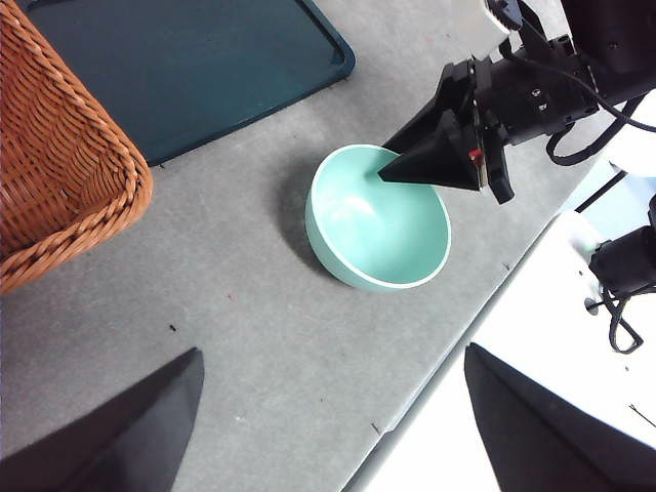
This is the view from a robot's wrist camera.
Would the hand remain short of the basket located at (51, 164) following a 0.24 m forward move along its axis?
No.

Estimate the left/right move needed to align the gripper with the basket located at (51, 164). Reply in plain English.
Close to 0.181 m to the left.

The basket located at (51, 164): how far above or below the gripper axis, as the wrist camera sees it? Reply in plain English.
A correction of 0.016 m up.

